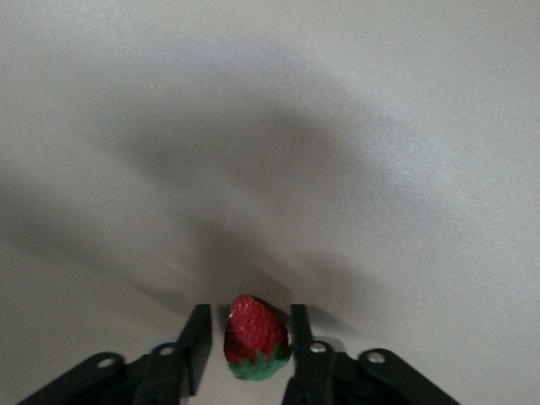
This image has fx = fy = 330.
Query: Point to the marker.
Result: I can't see the marker here.
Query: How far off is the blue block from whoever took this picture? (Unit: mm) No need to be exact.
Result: The camera can't see the blue block from here.
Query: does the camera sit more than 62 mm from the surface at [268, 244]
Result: yes
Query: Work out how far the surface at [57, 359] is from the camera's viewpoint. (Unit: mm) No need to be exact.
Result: Estimated at 177 mm.
